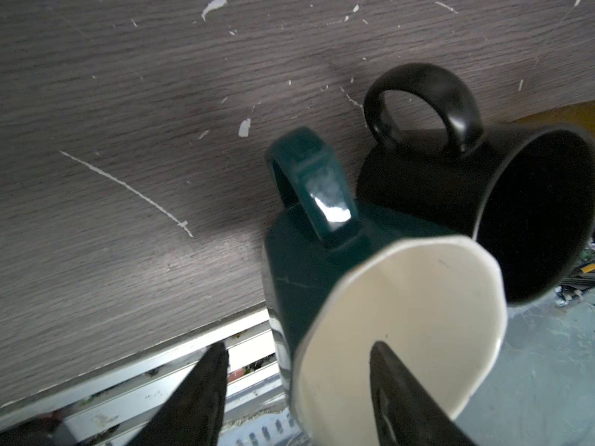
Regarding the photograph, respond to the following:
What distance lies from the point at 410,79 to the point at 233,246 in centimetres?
13.4

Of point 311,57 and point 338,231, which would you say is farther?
point 311,57

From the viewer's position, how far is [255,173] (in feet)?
0.531

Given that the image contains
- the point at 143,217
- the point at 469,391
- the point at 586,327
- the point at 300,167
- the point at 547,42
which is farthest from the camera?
the point at 586,327

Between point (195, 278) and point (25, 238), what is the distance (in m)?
0.088

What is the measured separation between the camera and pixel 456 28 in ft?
0.590

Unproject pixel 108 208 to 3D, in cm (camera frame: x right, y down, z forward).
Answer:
(-10.6, -0.8, 14.0)

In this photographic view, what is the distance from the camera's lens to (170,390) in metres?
0.184

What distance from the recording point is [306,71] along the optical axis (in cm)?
15.5

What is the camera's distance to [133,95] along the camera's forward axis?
0.129 metres

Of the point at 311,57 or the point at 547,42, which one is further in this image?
the point at 547,42

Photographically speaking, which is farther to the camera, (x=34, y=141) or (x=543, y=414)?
(x=543, y=414)

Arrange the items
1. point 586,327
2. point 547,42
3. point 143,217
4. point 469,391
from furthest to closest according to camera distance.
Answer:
point 586,327, point 547,42, point 143,217, point 469,391

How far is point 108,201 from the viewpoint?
0.139 m

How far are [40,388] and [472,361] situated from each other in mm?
239

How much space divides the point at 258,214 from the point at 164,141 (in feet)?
0.225

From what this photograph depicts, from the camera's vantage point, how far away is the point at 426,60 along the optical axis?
0.588ft

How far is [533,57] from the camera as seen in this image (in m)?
0.208

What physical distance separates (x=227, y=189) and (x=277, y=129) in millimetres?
48

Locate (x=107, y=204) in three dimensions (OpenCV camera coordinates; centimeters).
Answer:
(-10.6, -1.0, 13.9)

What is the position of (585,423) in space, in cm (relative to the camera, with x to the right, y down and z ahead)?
(47.3, 31.0, 42.9)

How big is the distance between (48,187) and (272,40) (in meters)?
0.142

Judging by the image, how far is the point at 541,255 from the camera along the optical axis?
13.9 centimetres
